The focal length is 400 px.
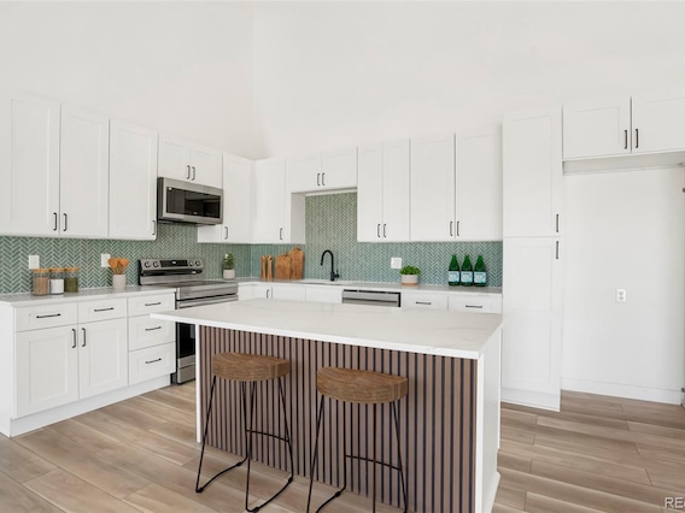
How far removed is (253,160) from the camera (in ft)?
17.1

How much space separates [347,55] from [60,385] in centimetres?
397

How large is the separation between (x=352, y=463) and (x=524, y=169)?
2618 mm

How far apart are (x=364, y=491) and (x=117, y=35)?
14.1ft

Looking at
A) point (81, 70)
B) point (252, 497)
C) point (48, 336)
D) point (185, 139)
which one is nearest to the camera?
point (252, 497)

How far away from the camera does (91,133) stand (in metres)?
3.43

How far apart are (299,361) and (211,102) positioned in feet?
12.2

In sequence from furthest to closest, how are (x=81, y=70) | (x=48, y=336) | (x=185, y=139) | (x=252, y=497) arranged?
(x=185, y=139), (x=81, y=70), (x=48, y=336), (x=252, y=497)

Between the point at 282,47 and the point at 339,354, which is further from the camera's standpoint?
the point at 282,47

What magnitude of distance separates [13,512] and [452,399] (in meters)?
2.19

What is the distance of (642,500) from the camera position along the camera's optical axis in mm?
1976

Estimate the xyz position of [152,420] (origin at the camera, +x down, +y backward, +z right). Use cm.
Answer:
(124, -307, -142)

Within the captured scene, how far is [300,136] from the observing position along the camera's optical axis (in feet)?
16.6

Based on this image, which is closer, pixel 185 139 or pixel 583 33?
pixel 583 33

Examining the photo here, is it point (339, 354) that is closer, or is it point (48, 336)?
point (339, 354)

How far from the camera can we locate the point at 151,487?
2.20m

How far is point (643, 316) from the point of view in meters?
3.39

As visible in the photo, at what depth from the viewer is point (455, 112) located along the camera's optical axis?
4.04 m

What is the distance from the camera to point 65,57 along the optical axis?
346 cm

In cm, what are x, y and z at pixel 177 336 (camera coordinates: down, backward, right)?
(77, -393, -158)

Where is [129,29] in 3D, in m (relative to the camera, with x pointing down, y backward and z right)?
(-2.15, -3.86, -2.00)

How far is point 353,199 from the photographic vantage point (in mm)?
4783

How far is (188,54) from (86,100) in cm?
129
